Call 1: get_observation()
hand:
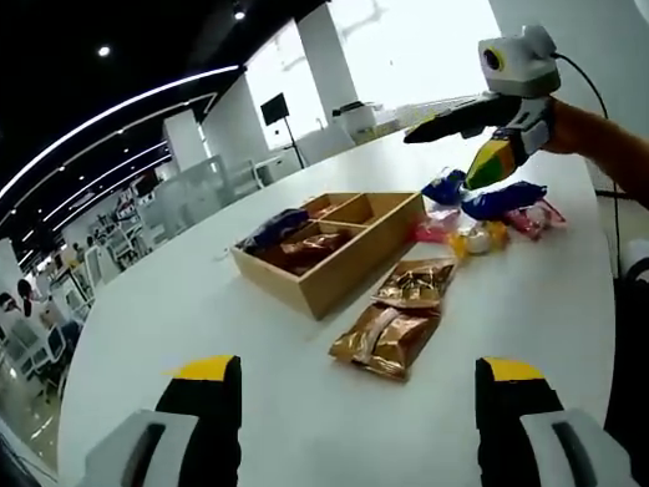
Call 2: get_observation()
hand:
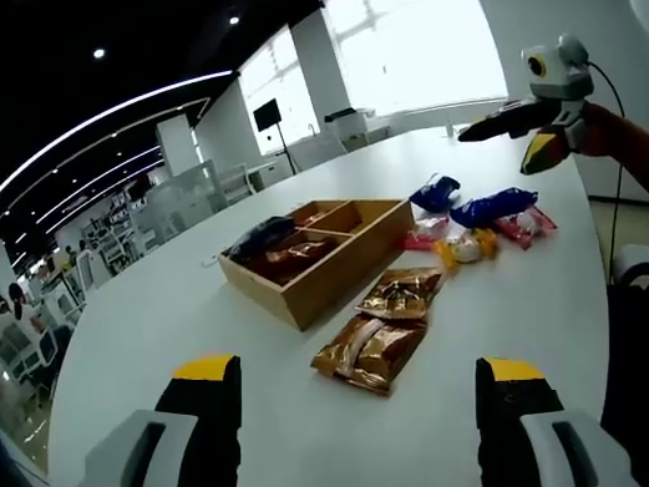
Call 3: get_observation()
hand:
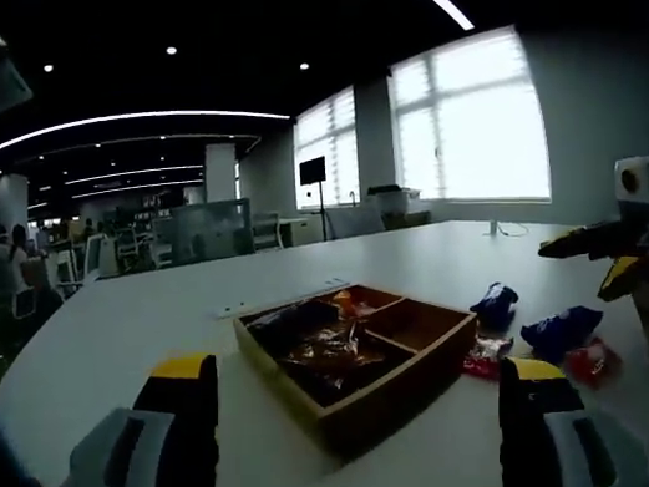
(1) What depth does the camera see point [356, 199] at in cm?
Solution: Around 354.2 cm
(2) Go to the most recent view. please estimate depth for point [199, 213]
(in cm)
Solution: Around 124.1 cm
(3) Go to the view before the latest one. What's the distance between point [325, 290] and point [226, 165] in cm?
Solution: Around 599.5 cm
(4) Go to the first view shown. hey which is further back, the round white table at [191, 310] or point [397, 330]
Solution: The round white table at [191, 310]
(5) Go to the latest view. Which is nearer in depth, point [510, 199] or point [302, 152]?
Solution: Point [510, 199]
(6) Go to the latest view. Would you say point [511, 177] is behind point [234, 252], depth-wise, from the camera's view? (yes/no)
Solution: Yes
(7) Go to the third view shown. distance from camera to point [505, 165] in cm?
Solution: Around 186.5 cm
